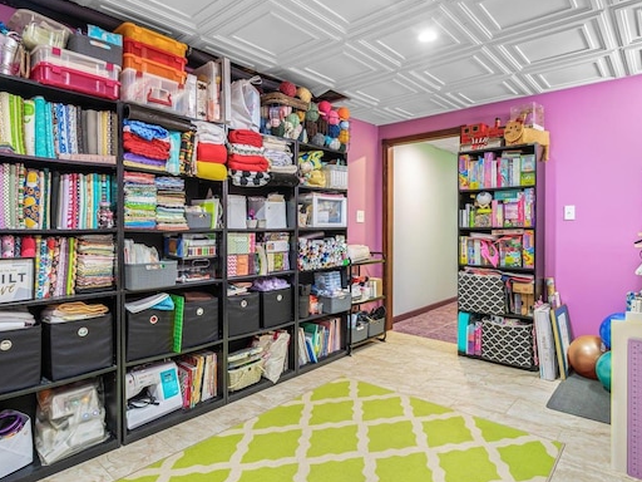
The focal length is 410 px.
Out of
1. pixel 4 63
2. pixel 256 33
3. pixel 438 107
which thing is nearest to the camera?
pixel 4 63

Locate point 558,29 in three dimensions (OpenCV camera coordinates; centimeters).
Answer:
(153, -136, 259)

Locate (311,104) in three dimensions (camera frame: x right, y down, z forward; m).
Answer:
(-0.08, -1.22, 3.61)

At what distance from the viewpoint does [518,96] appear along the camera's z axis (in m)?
3.96

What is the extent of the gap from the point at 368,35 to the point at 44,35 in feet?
6.21

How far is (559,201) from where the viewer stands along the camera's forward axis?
3831 mm

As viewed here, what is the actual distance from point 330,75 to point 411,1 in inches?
48.5

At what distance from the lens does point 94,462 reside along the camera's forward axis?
2.27 metres

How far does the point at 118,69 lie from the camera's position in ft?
7.67

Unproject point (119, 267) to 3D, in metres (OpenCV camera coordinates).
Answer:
(-1.20, 0.16, 2.41)

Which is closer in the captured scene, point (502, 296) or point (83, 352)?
point (83, 352)

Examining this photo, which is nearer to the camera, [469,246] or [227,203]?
[227,203]

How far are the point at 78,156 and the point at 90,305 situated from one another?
2.81 feet

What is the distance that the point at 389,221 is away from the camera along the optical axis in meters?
5.09

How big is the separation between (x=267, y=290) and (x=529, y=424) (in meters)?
2.06

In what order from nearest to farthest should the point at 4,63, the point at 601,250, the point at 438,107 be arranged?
the point at 4,63, the point at 601,250, the point at 438,107

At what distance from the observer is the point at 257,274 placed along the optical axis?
3.25 meters

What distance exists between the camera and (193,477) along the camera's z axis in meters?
2.12

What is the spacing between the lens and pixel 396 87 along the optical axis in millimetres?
3667

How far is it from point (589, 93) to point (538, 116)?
434 mm

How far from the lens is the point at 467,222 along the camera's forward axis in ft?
13.4

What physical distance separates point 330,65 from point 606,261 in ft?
9.68

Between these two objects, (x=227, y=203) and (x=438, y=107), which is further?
(x=438, y=107)
